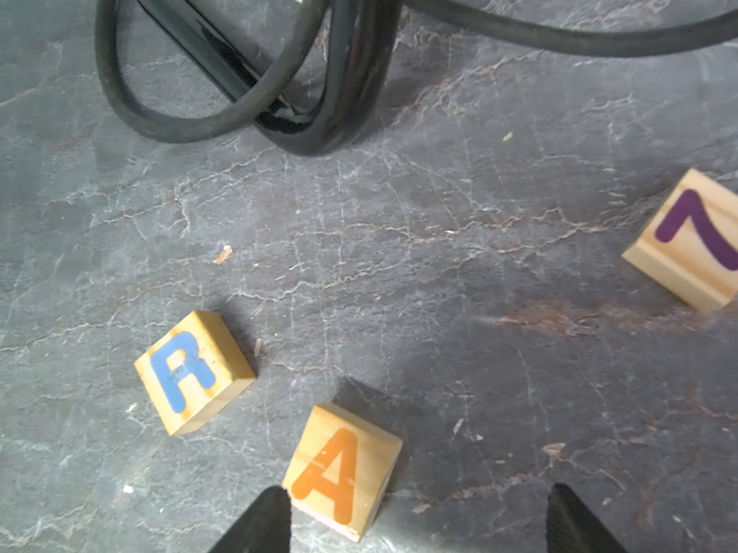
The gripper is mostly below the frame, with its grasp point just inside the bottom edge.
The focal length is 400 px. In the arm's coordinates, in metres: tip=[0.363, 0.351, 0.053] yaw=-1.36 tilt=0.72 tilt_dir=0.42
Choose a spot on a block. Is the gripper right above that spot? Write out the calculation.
Block: at (703, 244)
Where the gripper would land: (443, 483)
Offset right in the picture: about 0.081 m
Offset up in the picture: about 0.070 m
Picture right, in the arm's axes = (cos(yaw), sin(yaw)) = (cos(-1.36), sin(-1.36)) = (0.209, -0.978)
Picture up, in the arm's axes = (-sin(yaw), cos(yaw)) = (0.978, 0.209)
Move = offset right * picture right + offset up * picture up = 0.081 * (0.209, -0.978) + 0.070 * (0.978, 0.209) = (0.085, -0.065) m
Target = tip + move = (0.363, 0.351) + (0.085, -0.065) = (0.448, 0.286) m
Distance to move = sqrt(0.085^2 + (-0.065)^2) = 0.107 m
Lined up (within 0.02 m)? 0.107 >= 0.02, so no
